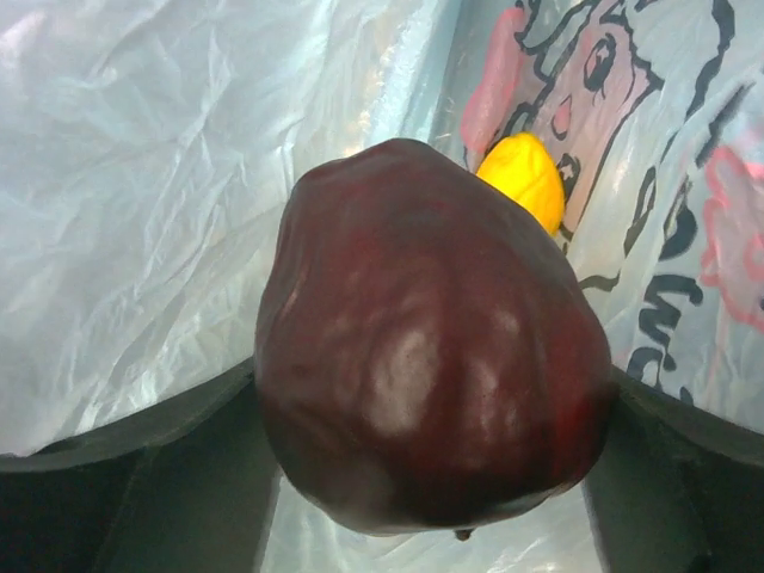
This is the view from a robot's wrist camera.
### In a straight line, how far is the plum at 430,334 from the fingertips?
64 mm

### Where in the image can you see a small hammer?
This image doesn't seem to have a small hammer in it.

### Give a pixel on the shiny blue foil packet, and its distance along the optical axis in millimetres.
This image doesn't seem to have a shiny blue foil packet in it.

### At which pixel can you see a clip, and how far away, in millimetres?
This image doesn't seem to have a clip in it.

